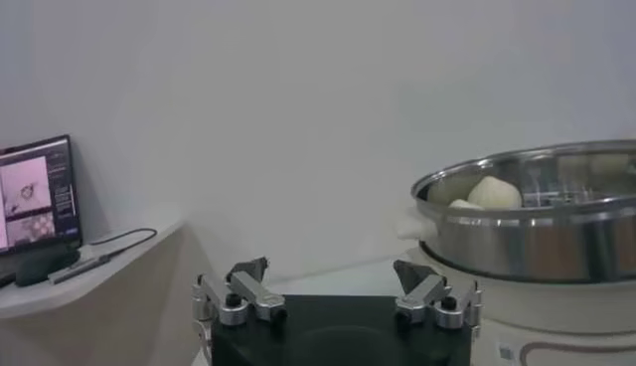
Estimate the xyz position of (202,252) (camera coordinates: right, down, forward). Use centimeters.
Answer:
(-28.3, 16.3, 78.6)

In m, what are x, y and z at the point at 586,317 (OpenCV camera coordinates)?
(0.248, 0.124, 0.300)

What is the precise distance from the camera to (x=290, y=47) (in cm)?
70.6

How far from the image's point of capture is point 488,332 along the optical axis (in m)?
0.367

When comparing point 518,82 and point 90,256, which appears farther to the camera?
point 518,82

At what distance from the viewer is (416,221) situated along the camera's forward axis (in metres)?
0.407

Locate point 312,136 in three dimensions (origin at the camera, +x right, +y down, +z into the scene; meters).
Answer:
(-0.015, -0.106, 0.733)

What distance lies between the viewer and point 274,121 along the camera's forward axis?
0.731 m

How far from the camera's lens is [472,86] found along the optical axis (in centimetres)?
69.9

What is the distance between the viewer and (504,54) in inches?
26.97

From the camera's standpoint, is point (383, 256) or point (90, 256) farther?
point (383, 256)

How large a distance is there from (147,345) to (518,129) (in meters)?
1.031

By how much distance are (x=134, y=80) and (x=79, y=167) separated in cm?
25.0

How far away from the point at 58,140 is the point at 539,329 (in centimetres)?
95.8

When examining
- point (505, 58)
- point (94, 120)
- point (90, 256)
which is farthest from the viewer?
point (94, 120)

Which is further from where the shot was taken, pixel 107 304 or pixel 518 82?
pixel 107 304

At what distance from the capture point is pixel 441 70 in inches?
27.48

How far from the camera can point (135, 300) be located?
814 millimetres

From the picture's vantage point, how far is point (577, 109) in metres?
0.676

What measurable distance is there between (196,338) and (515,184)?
2.643 feet

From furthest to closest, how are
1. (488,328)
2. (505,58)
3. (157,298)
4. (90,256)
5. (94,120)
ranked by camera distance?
(157,298), (94,120), (505,58), (90,256), (488,328)

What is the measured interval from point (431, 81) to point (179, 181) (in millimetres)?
612

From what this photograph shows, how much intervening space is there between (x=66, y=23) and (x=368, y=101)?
2.280 ft
